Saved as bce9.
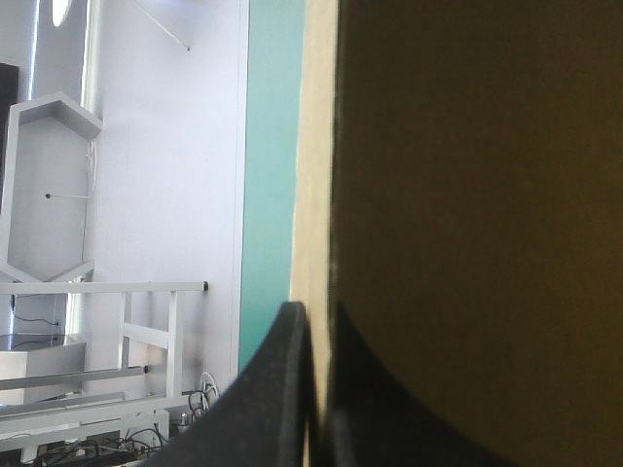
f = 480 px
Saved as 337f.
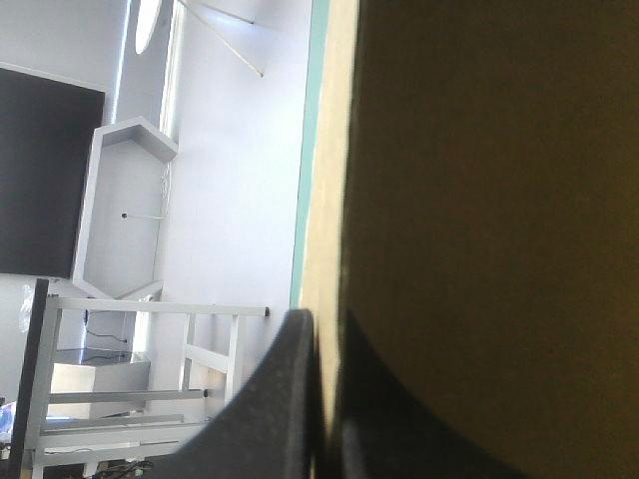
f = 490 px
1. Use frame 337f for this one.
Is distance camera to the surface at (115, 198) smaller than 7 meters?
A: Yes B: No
A
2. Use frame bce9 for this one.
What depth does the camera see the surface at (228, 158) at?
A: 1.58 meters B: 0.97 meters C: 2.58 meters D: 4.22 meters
C
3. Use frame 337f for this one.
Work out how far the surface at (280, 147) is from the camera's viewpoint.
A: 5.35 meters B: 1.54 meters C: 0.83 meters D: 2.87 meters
D
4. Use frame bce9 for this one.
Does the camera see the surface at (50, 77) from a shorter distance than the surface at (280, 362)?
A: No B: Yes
A
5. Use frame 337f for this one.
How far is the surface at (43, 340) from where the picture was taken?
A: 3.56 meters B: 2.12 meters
B
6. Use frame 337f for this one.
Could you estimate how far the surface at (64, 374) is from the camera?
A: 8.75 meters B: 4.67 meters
B
